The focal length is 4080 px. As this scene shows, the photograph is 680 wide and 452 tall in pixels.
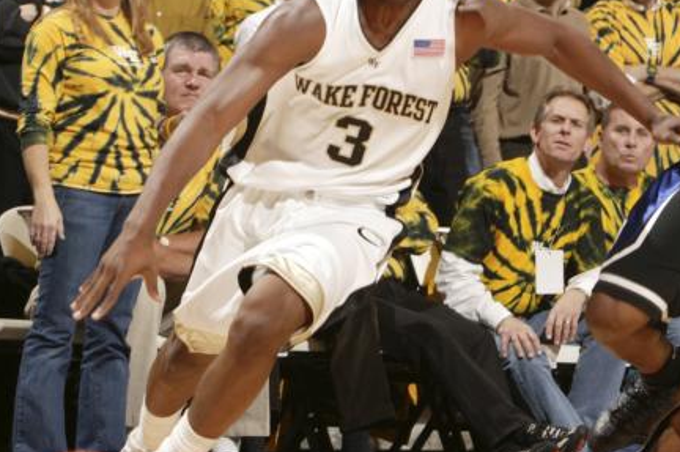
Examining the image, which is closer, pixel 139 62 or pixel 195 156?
pixel 195 156

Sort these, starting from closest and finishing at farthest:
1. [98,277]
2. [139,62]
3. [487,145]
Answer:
[98,277] < [139,62] < [487,145]

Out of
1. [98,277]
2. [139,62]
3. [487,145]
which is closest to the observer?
[98,277]

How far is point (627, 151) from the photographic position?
59.1 feet

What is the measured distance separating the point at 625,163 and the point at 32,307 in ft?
11.0

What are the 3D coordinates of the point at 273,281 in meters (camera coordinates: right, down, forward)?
(-0.17, 0.14, 10.11)

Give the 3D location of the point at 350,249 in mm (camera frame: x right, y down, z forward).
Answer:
(26, 60, 10408)

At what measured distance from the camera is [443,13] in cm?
1097

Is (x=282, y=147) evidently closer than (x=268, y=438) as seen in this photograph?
Yes

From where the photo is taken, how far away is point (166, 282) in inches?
648

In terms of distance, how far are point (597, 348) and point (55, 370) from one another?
3.03 meters

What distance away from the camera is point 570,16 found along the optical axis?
769 inches

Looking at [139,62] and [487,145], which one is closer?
[139,62]

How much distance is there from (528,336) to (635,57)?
3463 millimetres

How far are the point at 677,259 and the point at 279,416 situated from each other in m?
7.17

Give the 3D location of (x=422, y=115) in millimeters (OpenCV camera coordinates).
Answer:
(222, -296, 10956)

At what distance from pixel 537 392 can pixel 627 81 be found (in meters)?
5.92

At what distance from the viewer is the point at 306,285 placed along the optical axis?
33.0 feet

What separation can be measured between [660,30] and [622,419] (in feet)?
29.8

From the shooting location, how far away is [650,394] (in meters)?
11.1

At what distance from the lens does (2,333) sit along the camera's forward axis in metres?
15.8

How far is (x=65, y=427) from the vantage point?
16.1 m

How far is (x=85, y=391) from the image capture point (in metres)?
15.3
